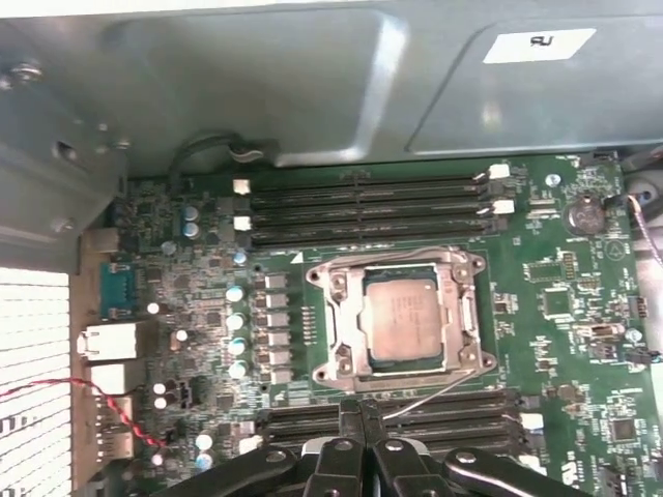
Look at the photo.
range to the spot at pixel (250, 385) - 22.7 cm
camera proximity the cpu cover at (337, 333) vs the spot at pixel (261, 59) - The spot at pixel (261, 59)
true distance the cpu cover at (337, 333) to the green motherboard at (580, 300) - 14.4 cm
